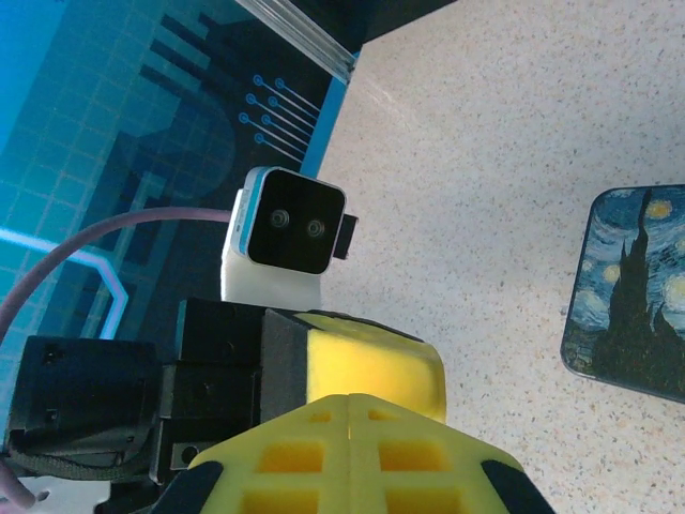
- What's the camera's distance to point column 288, row 289 (centimetres)?
= 19.1
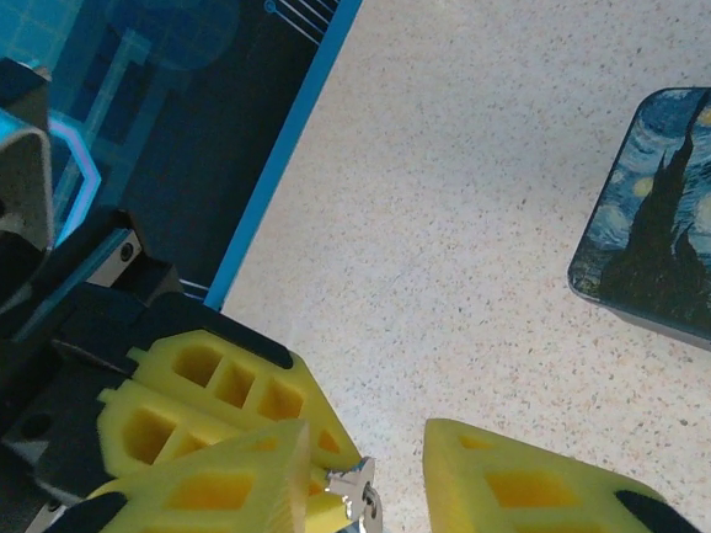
- What's the camera's distance to point column 700, row 478 (centimetres)?
= 26.5
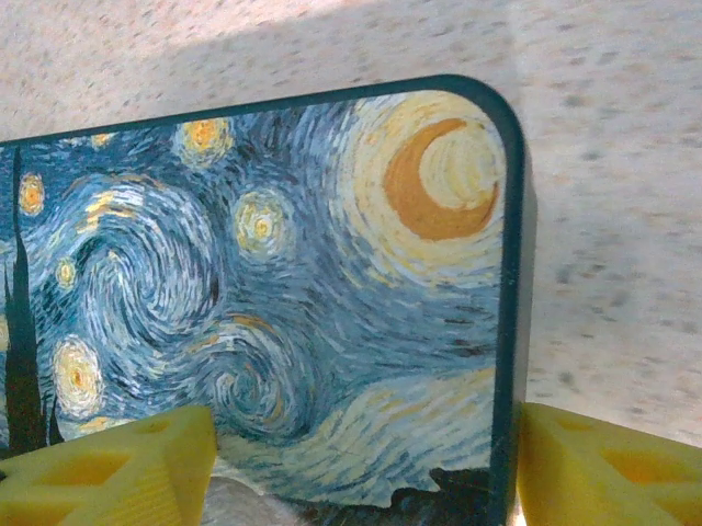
- What's the camera's distance to point column 671, row 378 (centimetres)?
= 11.9
